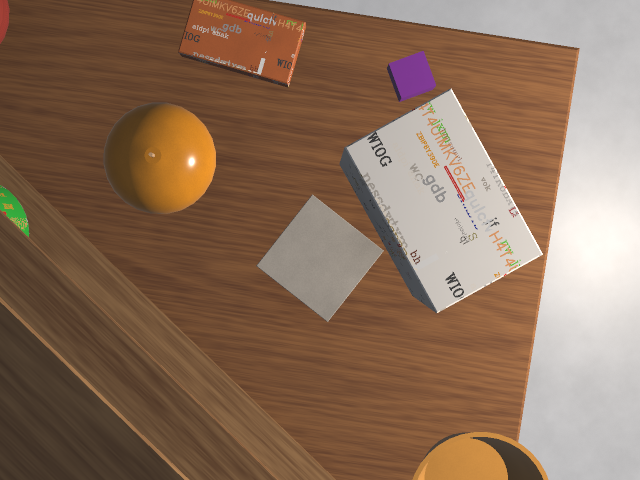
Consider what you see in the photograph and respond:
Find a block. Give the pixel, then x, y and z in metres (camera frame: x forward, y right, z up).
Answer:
(411, 76), at (0.789, 0.060, 0.108)

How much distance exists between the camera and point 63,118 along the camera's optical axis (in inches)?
32.04

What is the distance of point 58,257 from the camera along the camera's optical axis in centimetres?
80.8

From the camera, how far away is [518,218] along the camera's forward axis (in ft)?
2.111

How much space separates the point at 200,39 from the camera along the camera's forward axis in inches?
31.12

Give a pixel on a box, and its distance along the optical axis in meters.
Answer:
[243, 39], 0.790 meters

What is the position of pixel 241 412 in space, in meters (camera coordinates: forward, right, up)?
(0.809, -0.053, -0.117)

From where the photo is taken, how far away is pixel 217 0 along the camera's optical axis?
790mm

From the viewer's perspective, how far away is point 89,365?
25.80 inches

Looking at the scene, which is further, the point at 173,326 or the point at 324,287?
the point at 173,326

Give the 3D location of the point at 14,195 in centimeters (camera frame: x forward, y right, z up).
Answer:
(80.8, -20.6, 3.0)

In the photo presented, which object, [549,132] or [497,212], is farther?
[549,132]

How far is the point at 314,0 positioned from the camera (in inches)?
61.36

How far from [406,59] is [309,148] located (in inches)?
3.52

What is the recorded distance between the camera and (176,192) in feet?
2.483

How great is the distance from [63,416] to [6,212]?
28.4 centimetres

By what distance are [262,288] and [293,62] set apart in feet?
0.505

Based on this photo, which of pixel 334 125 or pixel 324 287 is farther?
pixel 334 125
